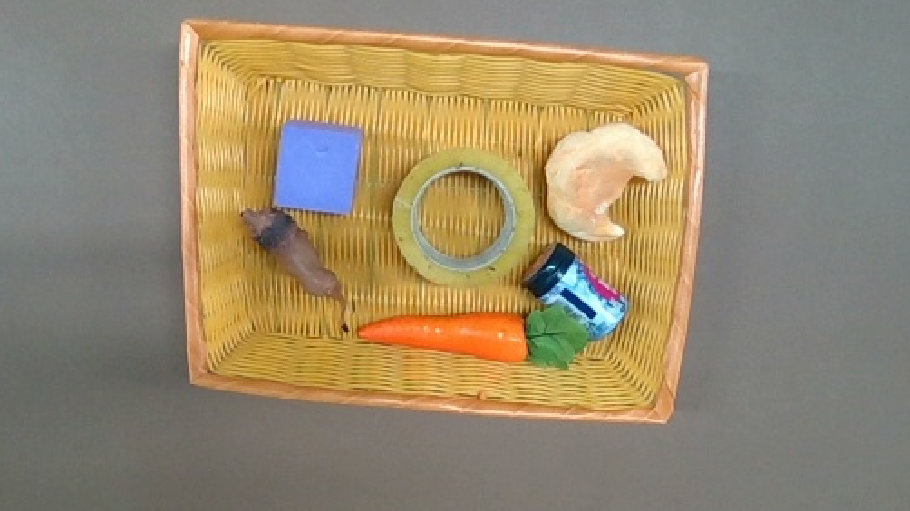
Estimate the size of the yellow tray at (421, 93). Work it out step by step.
True size: about 39.6 cm
Edges: (181, 205), (697, 242)
Size in pixels = sqrt((697 - 181)^2 + (242 - 205)^2) = 517 px
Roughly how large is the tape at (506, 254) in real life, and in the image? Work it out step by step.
True size: about 11.6 cm
Edges: (394, 218), (533, 218)
Size in pixels = 533 - 394 = 139 px
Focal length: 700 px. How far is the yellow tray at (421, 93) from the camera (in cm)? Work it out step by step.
Distance from the camera = focal length * true size / size in pixels = 700 * 39.6 / 517 = 53.6 cm
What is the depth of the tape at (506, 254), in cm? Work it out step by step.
Distance from the camera = focal length * true size / size in pixels = 700 * 11.6 / 139 = 58.4 cm
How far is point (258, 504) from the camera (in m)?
0.642
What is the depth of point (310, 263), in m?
0.557
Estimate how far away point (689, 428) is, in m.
0.626
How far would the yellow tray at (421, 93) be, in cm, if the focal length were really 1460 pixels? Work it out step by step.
Distance from the camera = focal length * true size / size in pixels = 1460 * 39.6 / 517 = 111.8 cm
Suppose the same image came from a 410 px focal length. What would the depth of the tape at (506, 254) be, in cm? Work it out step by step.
Distance from the camera = focal length * true size / size in pixels = 410 * 11.6 / 139 = 34.2 cm
